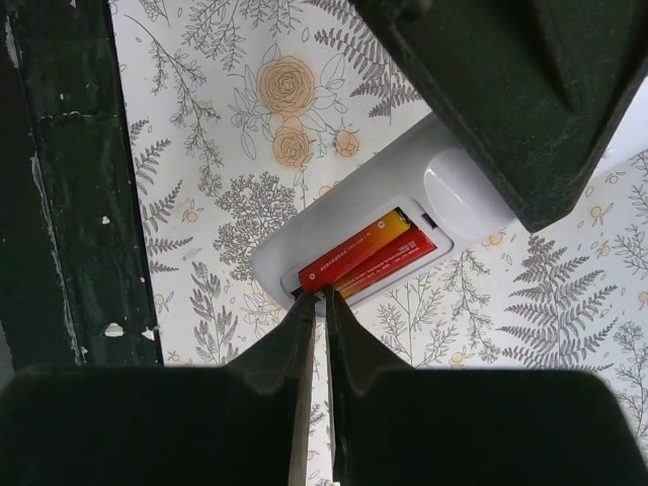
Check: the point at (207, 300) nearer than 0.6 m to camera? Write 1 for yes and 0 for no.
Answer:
1
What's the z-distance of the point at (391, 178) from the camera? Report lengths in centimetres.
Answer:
~12.0 cm.
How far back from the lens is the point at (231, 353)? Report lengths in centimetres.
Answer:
~8.6 cm.
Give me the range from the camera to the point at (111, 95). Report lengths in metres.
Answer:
~0.276 m.
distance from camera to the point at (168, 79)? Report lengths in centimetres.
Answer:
~27.2 cm.
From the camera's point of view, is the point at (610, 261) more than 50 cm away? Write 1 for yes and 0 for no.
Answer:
0
